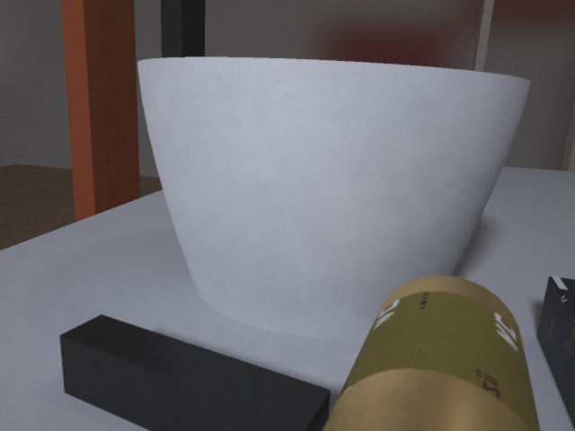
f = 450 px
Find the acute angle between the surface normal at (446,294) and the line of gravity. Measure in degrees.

3 deg

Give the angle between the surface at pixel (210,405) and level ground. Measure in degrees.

90 deg

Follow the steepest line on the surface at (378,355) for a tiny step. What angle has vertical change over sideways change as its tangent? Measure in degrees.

39 deg

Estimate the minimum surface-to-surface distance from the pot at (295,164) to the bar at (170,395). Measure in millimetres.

46 millimeters

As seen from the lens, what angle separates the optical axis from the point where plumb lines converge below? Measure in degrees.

75 deg

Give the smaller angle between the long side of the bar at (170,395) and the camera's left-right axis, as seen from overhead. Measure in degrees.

25 deg

